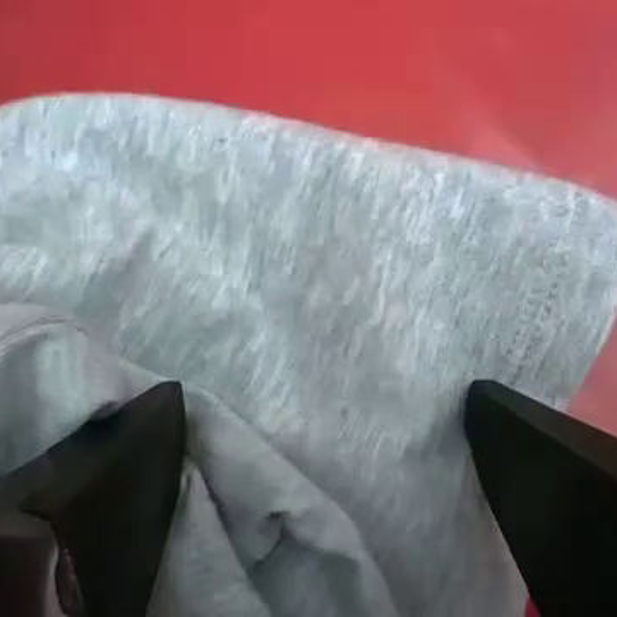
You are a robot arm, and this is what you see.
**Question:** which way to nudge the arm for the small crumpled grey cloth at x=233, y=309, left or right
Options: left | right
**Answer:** left

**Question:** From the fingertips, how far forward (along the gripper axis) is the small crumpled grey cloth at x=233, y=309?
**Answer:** 1.5 centimeters.

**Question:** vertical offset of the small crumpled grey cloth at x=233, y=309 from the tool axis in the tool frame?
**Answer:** Up 1.6 centimeters.

